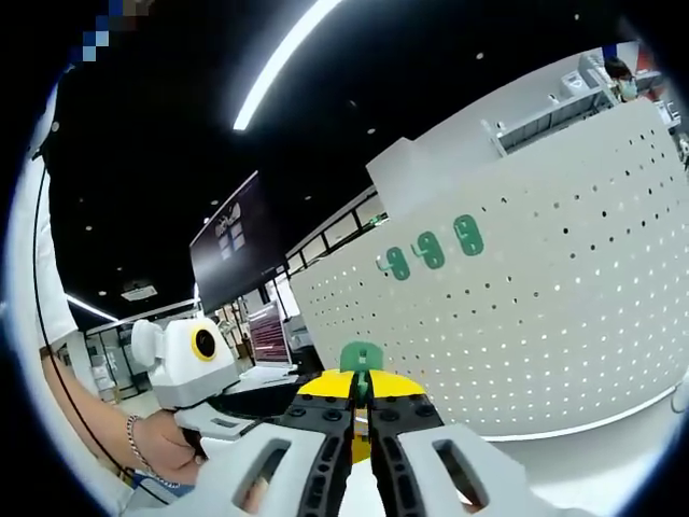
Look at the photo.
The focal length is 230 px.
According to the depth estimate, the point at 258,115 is 1.76 metres from the camera.
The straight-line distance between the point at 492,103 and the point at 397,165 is 1.52 metres.
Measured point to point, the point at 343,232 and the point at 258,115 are 2.79 metres apart.
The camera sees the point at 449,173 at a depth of 2.43 metres.
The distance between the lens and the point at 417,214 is 0.26 metres.
